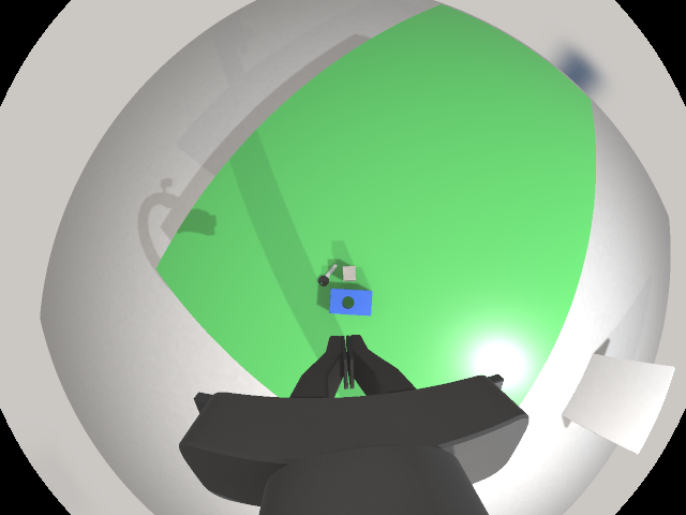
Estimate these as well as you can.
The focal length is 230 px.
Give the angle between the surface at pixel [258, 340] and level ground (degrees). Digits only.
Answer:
0
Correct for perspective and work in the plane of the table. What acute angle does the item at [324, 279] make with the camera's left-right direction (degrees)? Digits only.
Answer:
51
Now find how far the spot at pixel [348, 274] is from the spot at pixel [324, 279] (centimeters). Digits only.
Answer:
6.2
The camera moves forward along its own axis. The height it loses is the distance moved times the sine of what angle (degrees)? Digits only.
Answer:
80
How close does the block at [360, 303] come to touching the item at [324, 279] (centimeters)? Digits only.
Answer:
1.4
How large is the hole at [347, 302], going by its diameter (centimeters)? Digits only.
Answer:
2.4
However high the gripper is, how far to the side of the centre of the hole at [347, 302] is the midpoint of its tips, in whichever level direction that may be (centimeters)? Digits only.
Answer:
2.3
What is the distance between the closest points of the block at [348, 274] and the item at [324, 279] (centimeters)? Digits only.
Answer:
1.4
